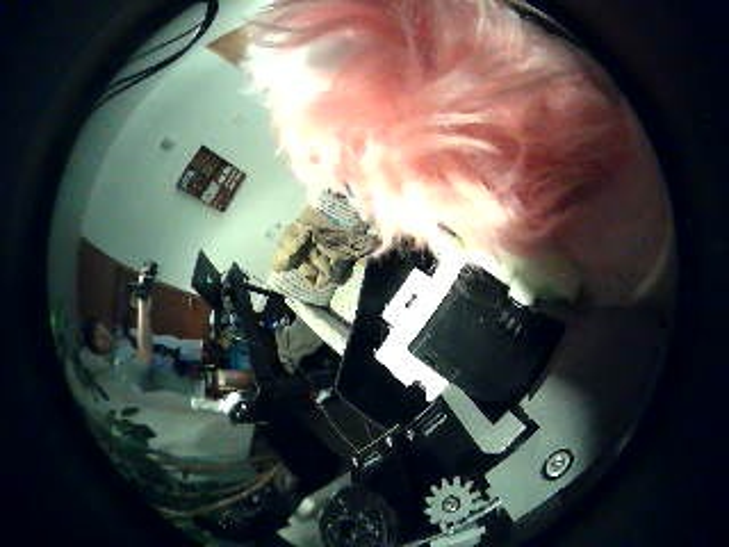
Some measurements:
**Question:** Depth estimate for the spot at pixel (242, 324), please. (in centimetres)
**Answer:** 73.8 cm

**Question:** Depth estimate for the spot at pixel (285, 274), please. (in centimetres)
**Answer:** 88.1 cm

**Question:** Depth estimate for the spot at pixel (304, 386), please. (in centimetres)
**Answer:** 68.6 cm

**Question:** Depth estimate for the spot at pixel (249, 402), please. (in centimetres)
**Answer:** 50.6 cm

**Question:** Depth estimate for the spot at pixel (242, 379), please. (in centimetres)
**Answer:** 51.9 cm

**Question:** Depth estimate for the spot at pixel (358, 404), please. (in centimetres)
**Answer:** 16.3 cm

**Question:** distance from camera to the spot at pixel (222, 384), in centimetres?
**Answer:** 45.1 cm

